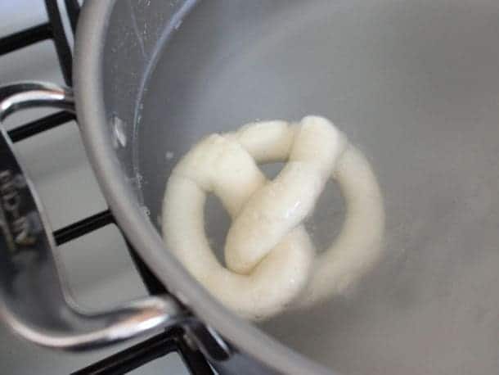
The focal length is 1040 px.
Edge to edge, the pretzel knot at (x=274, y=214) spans 10.5cm.
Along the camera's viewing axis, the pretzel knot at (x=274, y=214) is 48.2cm out.
